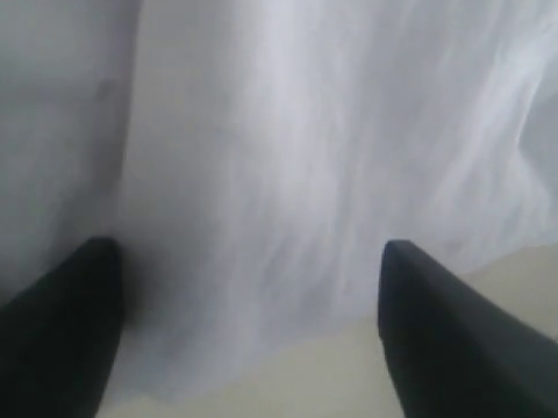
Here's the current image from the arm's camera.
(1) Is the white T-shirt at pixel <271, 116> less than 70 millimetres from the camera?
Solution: Nope
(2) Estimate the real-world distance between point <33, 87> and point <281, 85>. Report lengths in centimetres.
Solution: I get 6 centimetres.
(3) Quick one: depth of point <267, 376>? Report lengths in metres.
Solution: Estimated at 0.22 metres.
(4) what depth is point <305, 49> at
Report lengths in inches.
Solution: Depth: 5 inches.
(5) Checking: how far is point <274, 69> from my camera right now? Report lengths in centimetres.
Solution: Its depth is about 13 centimetres.
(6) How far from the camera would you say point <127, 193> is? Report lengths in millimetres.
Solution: Around 132 millimetres.
